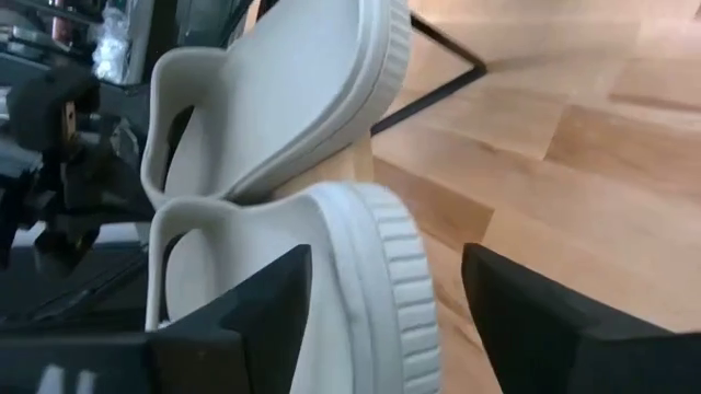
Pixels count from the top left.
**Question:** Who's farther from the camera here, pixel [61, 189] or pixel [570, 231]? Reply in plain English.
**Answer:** Ranking pixel [61, 189] and pixel [570, 231] by depth, the farther comes out as pixel [61, 189].

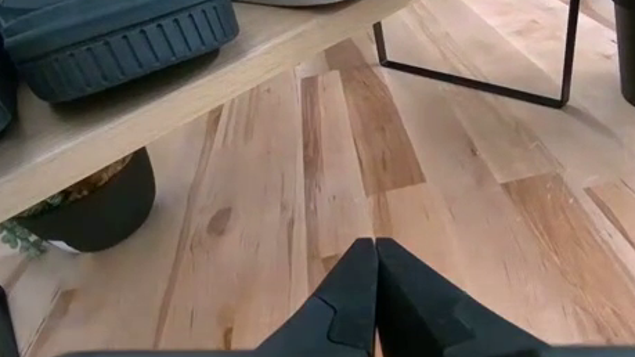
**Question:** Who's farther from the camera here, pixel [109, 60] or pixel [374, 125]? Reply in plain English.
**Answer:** Ranking pixel [109, 60] and pixel [374, 125] by depth, the farther comes out as pixel [374, 125].

